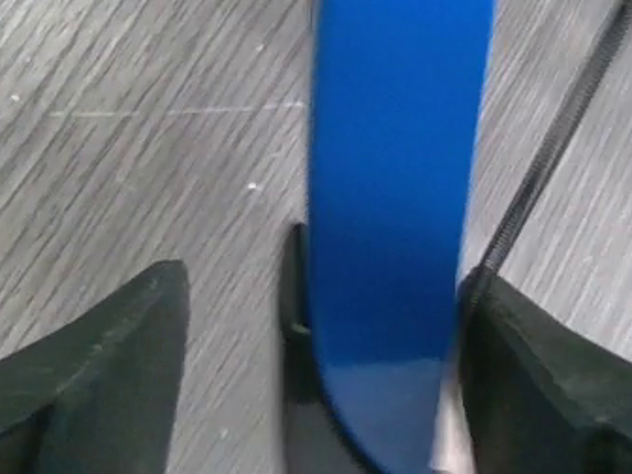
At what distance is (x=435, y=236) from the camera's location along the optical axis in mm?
106

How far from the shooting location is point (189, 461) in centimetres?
20.1

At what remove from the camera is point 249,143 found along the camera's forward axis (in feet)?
0.64

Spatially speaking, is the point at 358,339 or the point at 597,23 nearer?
the point at 358,339

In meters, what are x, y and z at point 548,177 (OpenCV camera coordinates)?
(0.072, -0.019, 0.251)

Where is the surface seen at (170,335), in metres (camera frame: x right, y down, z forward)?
(-0.025, 0.017, 0.140)

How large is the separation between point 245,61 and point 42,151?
0.167 ft

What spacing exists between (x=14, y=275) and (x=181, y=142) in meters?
0.05

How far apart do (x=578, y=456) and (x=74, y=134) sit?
128mm

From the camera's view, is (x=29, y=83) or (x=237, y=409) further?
(x=237, y=409)

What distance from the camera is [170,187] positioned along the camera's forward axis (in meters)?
0.19

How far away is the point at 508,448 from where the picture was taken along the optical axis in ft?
0.35

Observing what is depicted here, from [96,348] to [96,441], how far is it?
0.01 metres

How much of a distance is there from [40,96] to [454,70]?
0.348 feet

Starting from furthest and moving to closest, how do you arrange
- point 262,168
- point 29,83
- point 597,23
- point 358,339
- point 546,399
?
point 597,23 > point 262,168 > point 29,83 > point 358,339 > point 546,399

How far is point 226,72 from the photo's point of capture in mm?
188

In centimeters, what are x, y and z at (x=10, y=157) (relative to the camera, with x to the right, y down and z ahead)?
(-6.2, -1.6, 16.6)

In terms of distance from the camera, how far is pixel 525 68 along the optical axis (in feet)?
0.78

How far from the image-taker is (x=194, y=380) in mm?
198

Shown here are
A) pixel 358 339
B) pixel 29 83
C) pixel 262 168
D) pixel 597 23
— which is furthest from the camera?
pixel 597 23

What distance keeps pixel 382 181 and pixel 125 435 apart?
0.05 m

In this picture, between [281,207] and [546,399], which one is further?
[281,207]

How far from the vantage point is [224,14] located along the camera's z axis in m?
0.18
